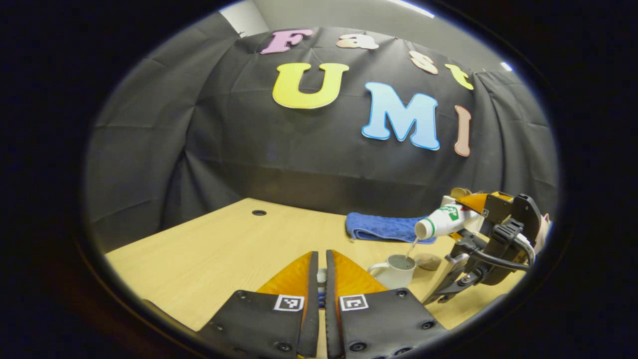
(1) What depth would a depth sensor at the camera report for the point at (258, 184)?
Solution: 28.6 inches.
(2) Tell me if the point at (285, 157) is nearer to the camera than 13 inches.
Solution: Nope.
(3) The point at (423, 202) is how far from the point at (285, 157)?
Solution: 27.5 inches.
